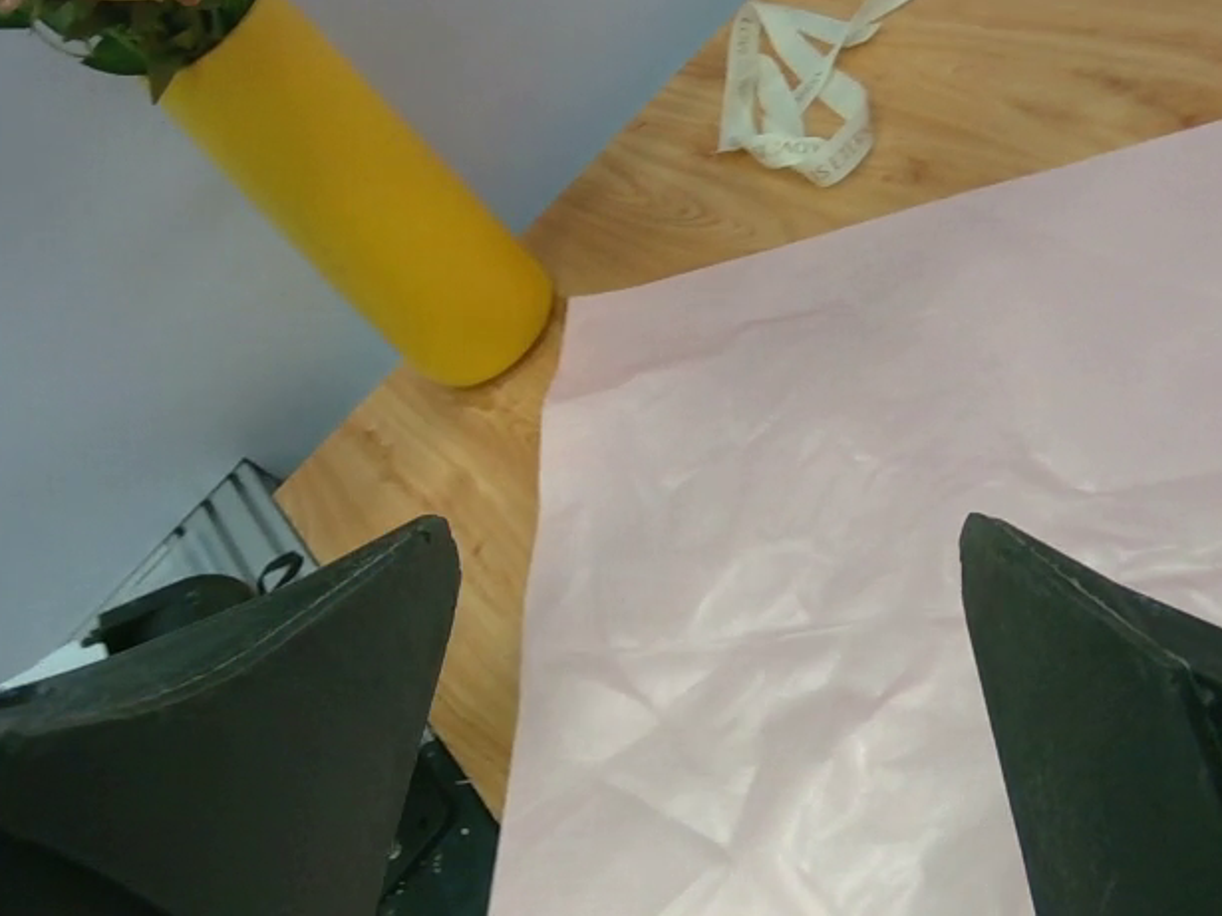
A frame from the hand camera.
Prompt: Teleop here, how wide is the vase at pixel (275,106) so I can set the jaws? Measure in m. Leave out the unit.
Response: 0.103

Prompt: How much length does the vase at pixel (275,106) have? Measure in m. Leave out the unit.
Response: 0.258

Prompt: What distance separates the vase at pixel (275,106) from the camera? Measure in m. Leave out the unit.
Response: 0.460

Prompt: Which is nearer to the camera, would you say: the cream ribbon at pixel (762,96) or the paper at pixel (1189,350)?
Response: paper

